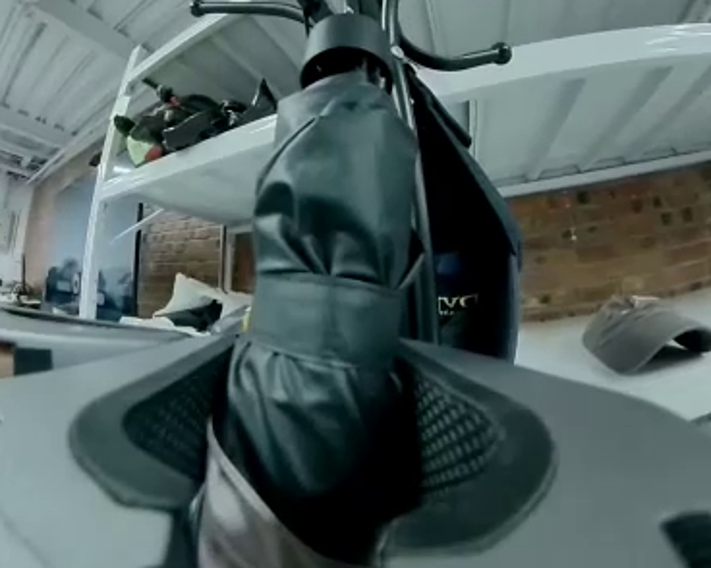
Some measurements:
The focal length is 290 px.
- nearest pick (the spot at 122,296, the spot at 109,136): The spot at 109,136.
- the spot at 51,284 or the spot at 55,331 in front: The spot at 55,331.
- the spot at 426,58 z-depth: 7.7in.
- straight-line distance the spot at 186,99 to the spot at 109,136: 12.8in.
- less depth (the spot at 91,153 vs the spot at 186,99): The spot at 186,99.
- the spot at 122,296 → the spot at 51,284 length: 40.7in.
